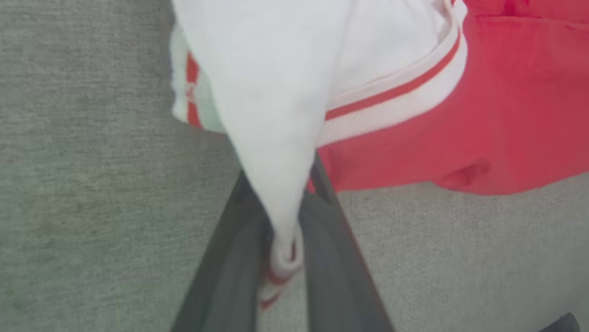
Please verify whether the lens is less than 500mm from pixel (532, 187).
yes

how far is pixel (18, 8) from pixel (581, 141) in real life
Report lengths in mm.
approximately 297mm

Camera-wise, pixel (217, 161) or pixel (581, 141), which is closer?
pixel (217, 161)

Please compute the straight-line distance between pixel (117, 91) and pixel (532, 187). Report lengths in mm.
approximately 226mm

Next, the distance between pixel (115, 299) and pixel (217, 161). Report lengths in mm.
approximately 58mm

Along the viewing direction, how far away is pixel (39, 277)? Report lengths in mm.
approximately 119mm

